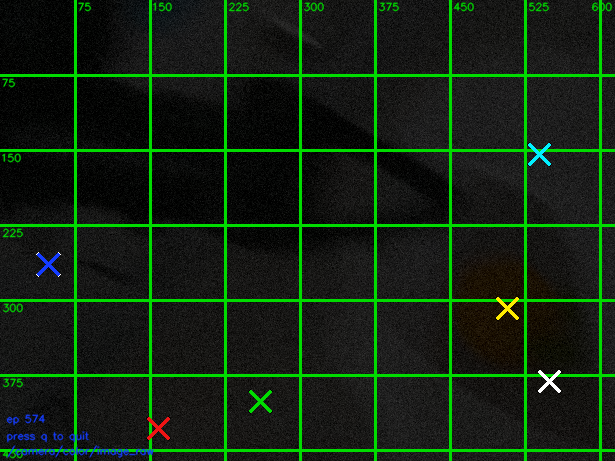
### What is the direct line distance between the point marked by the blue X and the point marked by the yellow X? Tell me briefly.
Around 0.472 metres.

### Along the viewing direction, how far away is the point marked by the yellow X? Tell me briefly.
0.480 metres from the camera.

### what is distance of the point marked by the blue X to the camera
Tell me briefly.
Roughly 0.783 metres from the viewpoint.

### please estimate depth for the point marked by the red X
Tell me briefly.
Estimated at 0.688 metres.

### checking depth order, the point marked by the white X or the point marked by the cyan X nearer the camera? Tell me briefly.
The point marked by the cyan X is closer.

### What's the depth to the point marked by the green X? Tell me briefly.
0.632 metres.

